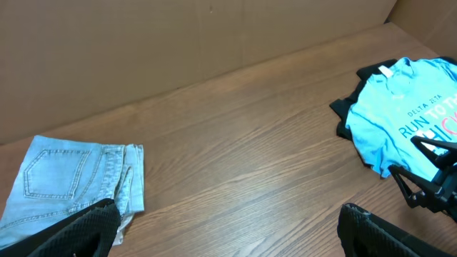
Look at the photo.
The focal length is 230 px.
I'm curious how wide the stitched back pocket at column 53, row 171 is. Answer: 0.128 metres
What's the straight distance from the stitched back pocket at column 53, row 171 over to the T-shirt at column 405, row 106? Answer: 1.018 metres
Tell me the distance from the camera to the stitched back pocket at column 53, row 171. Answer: 0.558 metres
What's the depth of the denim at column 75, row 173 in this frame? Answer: 0.560 metres
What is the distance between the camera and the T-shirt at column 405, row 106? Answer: 0.730 metres
